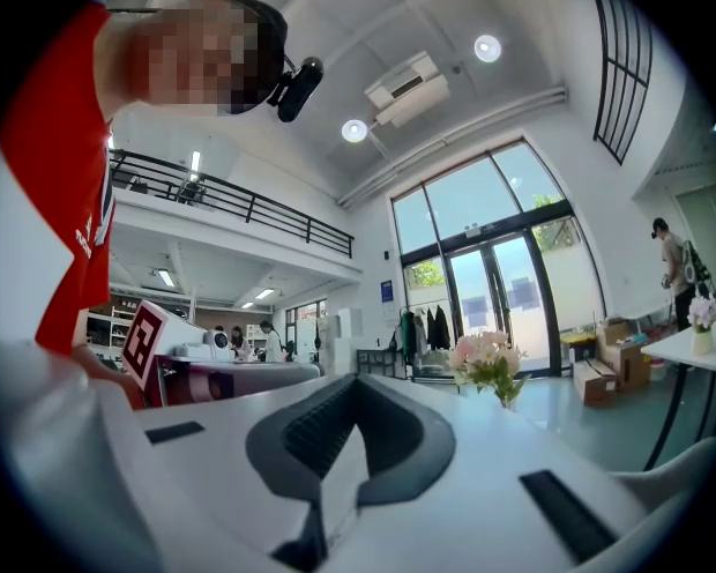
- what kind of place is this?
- A bright, high-ceilinged office or workshop
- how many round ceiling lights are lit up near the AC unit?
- There are two round lights on the ceiling.
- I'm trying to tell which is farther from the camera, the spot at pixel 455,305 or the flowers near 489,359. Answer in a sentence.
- I'd go with the spot at pixel 455,305.
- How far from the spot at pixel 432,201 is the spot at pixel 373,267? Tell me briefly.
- 1.95 m or so.
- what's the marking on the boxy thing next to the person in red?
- It has a white angular, maze-like symbol on a dark red panel.
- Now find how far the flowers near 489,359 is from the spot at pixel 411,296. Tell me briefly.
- About 3.24 m apart.
